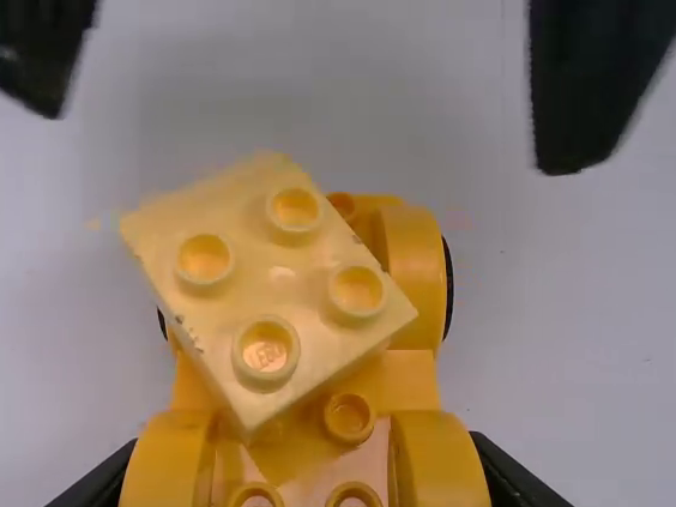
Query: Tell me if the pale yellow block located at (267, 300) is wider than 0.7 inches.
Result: yes
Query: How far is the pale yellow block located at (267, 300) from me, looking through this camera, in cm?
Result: 7.2 centimetres
